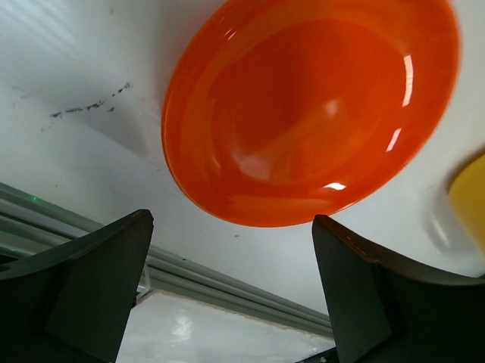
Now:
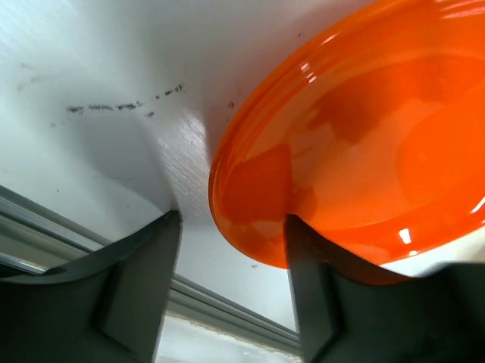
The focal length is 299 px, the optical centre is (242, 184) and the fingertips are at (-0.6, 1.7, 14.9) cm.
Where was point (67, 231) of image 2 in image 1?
[57, 222]
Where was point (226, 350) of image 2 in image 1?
[239, 331]
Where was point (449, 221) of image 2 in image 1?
[375, 164]
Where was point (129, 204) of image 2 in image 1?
[114, 189]
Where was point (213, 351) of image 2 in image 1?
[228, 334]
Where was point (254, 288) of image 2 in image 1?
[246, 259]
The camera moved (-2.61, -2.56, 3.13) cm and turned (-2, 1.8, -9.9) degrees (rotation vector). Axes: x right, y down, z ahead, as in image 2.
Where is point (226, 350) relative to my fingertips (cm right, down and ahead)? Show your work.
In image 1: (239, 331)
Lens distortion: small
Without the rotation = (239, 331) rotated by (2, -1.8, 9.9) degrees = (206, 315)
Parallax in y = 315 - 350 = -35 px
Pixels from centre = 315 - 184 = 131 px
Depth = (focal length * move down - pixels from centre * move ahead) / parallax = (299 * (-2.56) - 131 * 3.13) / (-35) = (-765.44 - 410.03) / (-35) = -1175.47 / (-35) = 33.6 cm
Right of the camera ~ -1.9 cm
Down from the camera ~ 18.9 cm
From the fingertips = (right, down, depth) - fingertips = (-1.9, 18.9, 33.6) - (-0.6, 1.7, 14.9) = (-1.3, 17.2, 18.7) cm
Is that point where the fingertips would close? no
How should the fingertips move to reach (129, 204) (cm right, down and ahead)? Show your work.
In image 1: (114, 189)
Lens distortion: small
Without the rotation = (114, 189) rotated by (2, -1.8, 9.9) degrees = (105, 155)
Parallax in y = 155 - 204 = -49 px
Pixels from centre = 155 - 184 = -29 px
Depth = (focal length * move down - pixels from centre * move ahead) / parallax = (299 * (-2.56) - (-29) * 3.13) / (-49) = (-765.44 - (-90.77)) / (-49) = -674.67 / (-49) = 13.8 cm
Right of the camera = (x - centre x) * depth / focal length = (129 - 242) * 13.8 / 299 = -5.2 cm
Down from the camera = (y - centre y) * depth / focal length = (204 - 184) * 13.8 / 299 = 0.9 cm
From the fingertips = (right, down, depth) - fingertips = (-5.2, 0.9, 13.8) - (-0.6, 1.7, 14.9) = (-4.6, -0.8, -1.1) cm
Is that point where the fingertips would close? maybe
